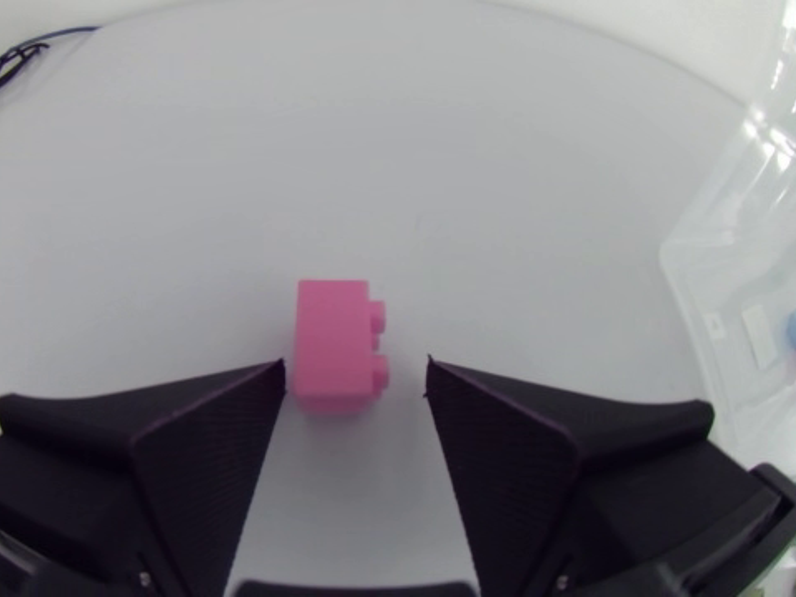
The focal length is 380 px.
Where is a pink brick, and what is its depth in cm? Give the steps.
Position in the image: (340, 347)
Endpoints: (339, 281), (339, 413)
Apparent size = 413 − 281 = 132 px
Physical size ≈ 3.5 cm
Distance from the camera = focal length × physical size ÷ apparent size = 380 × 3.5 ÷ 132 = 10.1 cm
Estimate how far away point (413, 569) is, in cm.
8.6
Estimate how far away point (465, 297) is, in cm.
13.4
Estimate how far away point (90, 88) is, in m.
0.212
